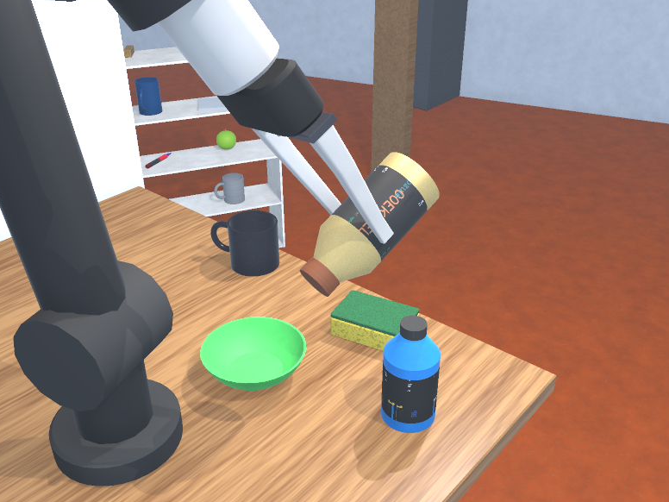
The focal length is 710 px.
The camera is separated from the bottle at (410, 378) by 0.789 metres.
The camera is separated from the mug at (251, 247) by 1.097 metres.
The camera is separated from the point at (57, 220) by 0.647 metres.
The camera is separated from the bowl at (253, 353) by 0.952 metres.
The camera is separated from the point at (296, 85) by 0.443 metres.
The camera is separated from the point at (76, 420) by 0.775 metres.
